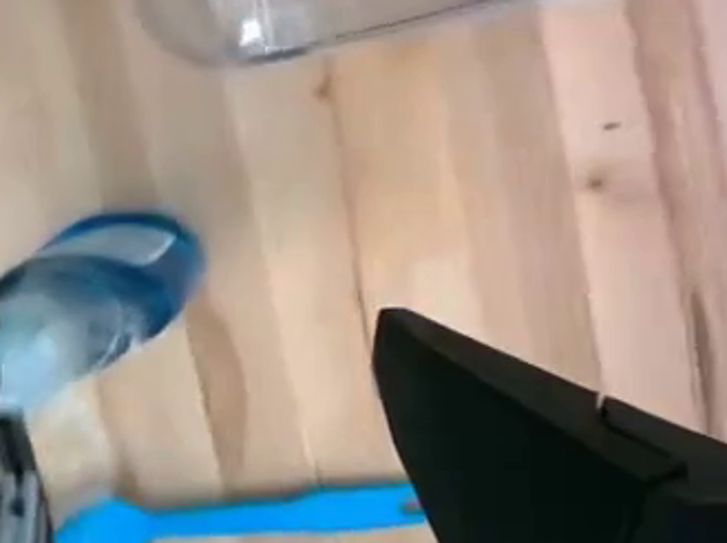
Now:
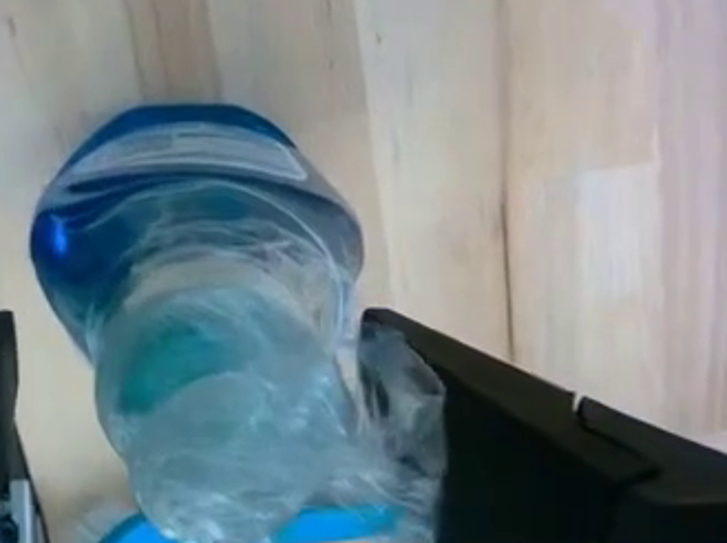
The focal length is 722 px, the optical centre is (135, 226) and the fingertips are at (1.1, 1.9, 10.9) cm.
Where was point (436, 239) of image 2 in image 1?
[313, 307]
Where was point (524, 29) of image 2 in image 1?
[359, 162]
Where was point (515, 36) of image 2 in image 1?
[354, 167]
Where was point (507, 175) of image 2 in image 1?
[359, 264]
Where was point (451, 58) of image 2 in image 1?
[311, 183]
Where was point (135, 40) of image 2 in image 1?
[100, 172]
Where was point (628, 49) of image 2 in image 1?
[436, 173]
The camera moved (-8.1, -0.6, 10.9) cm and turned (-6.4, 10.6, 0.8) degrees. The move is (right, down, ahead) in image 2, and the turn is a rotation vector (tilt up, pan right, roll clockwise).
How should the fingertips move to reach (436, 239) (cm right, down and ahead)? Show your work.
Match in image 1: (313, 307)
Lens distortion: small
Without the rotation = (313, 307) rotated by (6.4, -10.6, -0.8) degrees = (176, 223)
Parallax in x = 176 - 436 = -260 px
Pixels from centre = 176 - 135 = 41 px
Depth = (focal length * move right - pixels from centre * move ahead) / parallax = (722 * (-8.1) - 41 * 10.9) / (-260) = (-5848.2 - 446.9) / (-260) = -6295.1 / (-260) = 24.2 cm
Right of the camera = (x - centre x) * depth / focal length = (436 - 135) * 24.2 / 722 = 10.1 cm
Down from the camera = (y - centre y) * depth / focal length = (239 - 226) * 24.2 / 722 = 0.4 cm
Offset = (right, down, depth) - fingertips = (10.1, 0.4, 24.2) - (1.1, 1.9, 10.9) = (9.0, -1.5, 13.3) cm
Would closing now pinch that exact spot? no
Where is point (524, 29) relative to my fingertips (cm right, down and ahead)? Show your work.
Match in image 1: (359, 162)
Lens distortion: small
Without the rotation = (359, 162) rotated by (6.4, -10.6, -0.8) degrees = (220, 81)
Parallax in x = 220 - 524 = -304 px
Pixels from centre = 220 - 135 = 85 px
Depth = (focal length * move right - pixels from centre * move ahead) / parallax = (722 * (-8.1) - 85 * 10.9) / (-304) = (-5848.2 - 926.5) / (-304) = -6774.7 / (-304) = 22.3 cm
Right of the camera ~ 12.2 cm
Down from the camera ~ -6.2 cm
Offset = (right, down, depth) - fingertips = (12.2, -6.2, 22.3) - (1.1, 1.9, 10.9) = (11.1, -8.1, 11.4) cm
Would closing now pinch that exact spot? no
